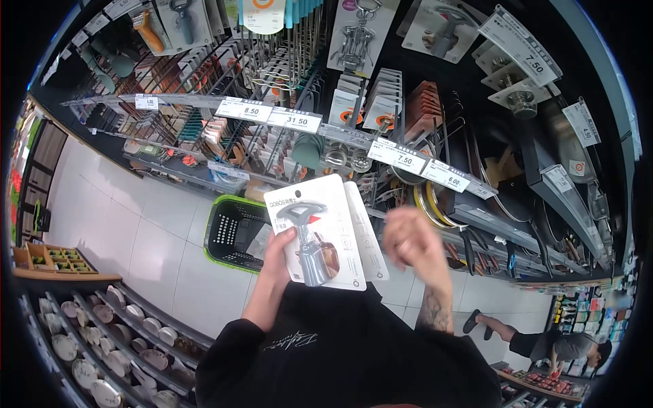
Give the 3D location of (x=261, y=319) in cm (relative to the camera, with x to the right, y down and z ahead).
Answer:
(-13.4, 22.4, 36.5)

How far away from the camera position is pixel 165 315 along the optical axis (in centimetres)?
122.0

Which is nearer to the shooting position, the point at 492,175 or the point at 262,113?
the point at 262,113

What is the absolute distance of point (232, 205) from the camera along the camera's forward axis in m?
1.226

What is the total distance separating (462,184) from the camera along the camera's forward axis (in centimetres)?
34.7

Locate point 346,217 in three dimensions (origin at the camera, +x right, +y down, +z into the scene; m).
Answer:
(0.023, 0.012, 0.259)

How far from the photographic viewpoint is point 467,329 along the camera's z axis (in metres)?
1.428

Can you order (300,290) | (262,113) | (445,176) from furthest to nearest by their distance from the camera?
1. (300,290)
2. (445,176)
3. (262,113)

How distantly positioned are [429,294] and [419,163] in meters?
0.234

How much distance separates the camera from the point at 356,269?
0.271 meters

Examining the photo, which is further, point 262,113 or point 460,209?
point 460,209

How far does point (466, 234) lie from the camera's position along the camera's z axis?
641 millimetres

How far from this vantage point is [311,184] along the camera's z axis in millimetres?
276

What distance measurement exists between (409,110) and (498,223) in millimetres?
426

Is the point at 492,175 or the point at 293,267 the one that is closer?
the point at 293,267

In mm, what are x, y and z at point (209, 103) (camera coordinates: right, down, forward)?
(-230, -203, 327)

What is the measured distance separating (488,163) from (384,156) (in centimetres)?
38.1

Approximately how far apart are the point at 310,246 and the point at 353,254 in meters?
0.064

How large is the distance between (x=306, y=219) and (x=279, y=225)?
0.065 meters

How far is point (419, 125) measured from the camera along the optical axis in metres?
0.470

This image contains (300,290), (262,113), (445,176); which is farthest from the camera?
(300,290)

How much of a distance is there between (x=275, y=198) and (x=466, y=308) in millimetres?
2181

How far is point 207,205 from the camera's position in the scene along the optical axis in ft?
4.321
